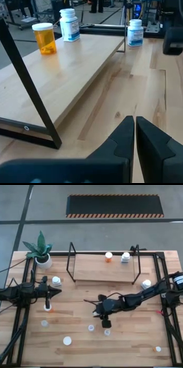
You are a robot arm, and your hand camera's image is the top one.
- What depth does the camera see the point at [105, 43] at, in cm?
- Roughly 54.6 cm from the viewpoint.
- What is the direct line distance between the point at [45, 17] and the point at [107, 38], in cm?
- Around 353.7 cm, point to point.
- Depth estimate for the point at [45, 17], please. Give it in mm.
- Estimated at 3709 mm.
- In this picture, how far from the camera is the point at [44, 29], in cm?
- About 47.5 cm from the camera.
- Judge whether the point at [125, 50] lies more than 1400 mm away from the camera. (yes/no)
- No.
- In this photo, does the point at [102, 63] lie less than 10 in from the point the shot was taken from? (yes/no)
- No.
